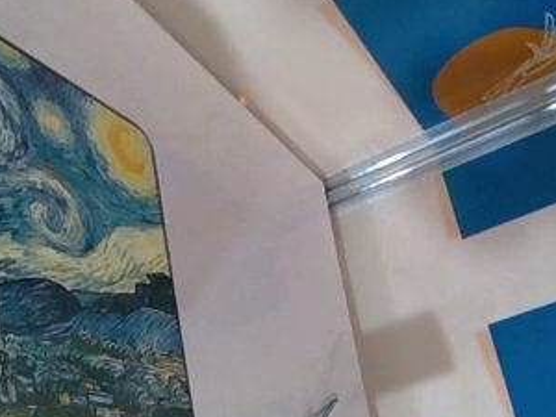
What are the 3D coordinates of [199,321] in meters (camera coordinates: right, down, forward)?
(-0.055, 0.080, 0.514)

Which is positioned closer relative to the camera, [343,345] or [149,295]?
[149,295]

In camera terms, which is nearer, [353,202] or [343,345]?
[343,345]

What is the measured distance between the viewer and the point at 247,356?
0.56 meters

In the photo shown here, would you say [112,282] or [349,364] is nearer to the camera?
[112,282]

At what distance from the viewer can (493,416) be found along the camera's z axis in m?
0.74

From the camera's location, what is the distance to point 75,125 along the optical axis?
32.3 centimetres

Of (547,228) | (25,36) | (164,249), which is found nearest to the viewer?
(164,249)

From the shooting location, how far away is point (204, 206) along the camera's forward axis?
59.3 centimetres

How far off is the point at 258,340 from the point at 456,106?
1.391 feet

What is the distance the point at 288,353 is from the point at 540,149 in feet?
1.39

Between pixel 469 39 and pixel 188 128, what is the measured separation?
13.31 inches

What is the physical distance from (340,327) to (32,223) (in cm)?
51.2

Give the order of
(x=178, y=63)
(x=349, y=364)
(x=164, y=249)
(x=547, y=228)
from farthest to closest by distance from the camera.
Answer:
(x=547, y=228) → (x=349, y=364) → (x=178, y=63) → (x=164, y=249)

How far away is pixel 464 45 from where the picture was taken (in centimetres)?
78.2

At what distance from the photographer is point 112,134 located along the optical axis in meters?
0.35

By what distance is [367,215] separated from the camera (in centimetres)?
92.1

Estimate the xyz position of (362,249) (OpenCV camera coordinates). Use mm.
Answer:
(106, 51, 904)

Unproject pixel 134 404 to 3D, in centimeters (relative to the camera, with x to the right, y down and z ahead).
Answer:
(-5.5, 7.6, 28.1)

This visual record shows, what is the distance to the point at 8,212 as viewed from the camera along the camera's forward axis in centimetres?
26.5

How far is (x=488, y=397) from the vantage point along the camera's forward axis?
75.1 cm

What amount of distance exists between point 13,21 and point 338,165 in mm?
512

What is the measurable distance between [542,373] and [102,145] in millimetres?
568
